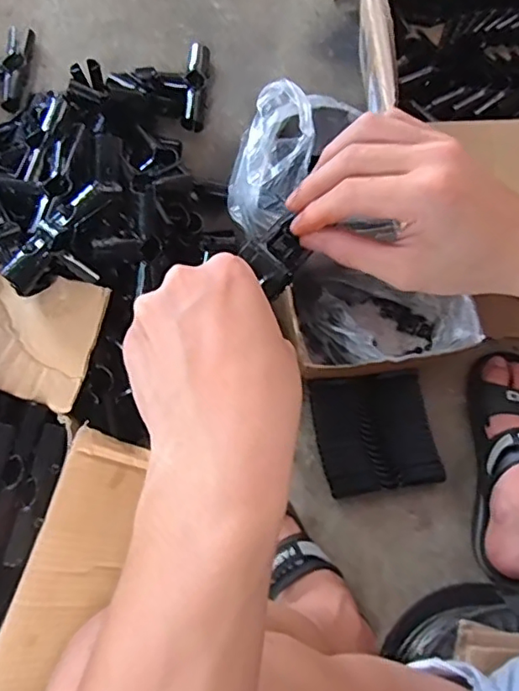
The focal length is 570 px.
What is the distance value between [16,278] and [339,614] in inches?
17.66

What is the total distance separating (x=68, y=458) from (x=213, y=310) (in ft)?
1.25

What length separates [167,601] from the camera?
0.705ft

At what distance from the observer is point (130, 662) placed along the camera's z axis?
0.21 m

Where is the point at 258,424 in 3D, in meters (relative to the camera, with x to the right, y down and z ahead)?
(-0.001, 0.031, 0.237)

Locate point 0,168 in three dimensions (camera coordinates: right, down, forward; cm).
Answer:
(-31.7, -21.7, 65.9)

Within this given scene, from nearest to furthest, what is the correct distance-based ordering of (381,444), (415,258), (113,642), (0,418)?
(113,642) → (415,258) → (0,418) → (381,444)

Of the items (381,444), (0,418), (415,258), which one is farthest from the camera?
(381,444)

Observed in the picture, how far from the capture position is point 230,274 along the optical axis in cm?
27.2

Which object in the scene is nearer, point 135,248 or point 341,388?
point 135,248

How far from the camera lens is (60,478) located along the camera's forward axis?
56.8 centimetres

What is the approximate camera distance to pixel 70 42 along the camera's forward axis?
0.82 metres

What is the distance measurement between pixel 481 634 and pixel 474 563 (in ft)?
0.39

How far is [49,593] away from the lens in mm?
565

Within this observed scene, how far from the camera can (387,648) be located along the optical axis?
0.68 metres

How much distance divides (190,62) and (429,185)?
648 mm

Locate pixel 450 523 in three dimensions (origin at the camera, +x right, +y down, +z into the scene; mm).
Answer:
(221, 203, 712)

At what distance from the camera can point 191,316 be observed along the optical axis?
25.8cm

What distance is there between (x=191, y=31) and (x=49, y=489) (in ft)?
2.28

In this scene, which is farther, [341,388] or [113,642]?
[341,388]

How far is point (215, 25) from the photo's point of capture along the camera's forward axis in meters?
0.84

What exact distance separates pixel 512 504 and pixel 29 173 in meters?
0.64

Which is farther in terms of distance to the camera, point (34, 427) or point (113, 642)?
point (34, 427)
